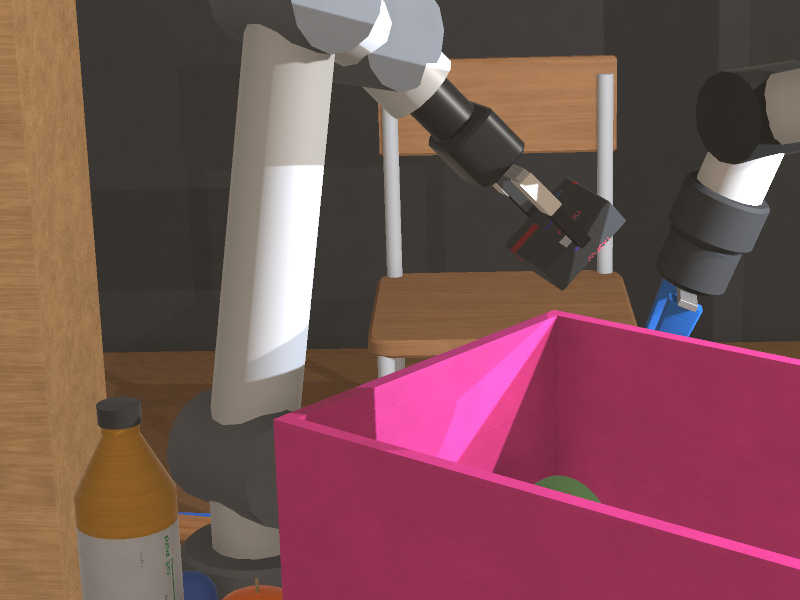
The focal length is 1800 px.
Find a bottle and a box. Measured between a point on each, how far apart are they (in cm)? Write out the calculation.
Bottle: pixel (127, 514), depth ~ 119.7 cm
Box: pixel (552, 242), depth ~ 158.6 cm
Gap across the image ~ 37.1 cm
Depth gap = 158.6 - 119.7 = 38.9 cm
Total distance = sqrt(gap across the image**2 + depth gap**2) = sqrt(37.1**2 + 38.9**2) = 53.8 cm
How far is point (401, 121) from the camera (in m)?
3.179
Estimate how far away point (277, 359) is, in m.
1.351
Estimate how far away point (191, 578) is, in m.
1.342
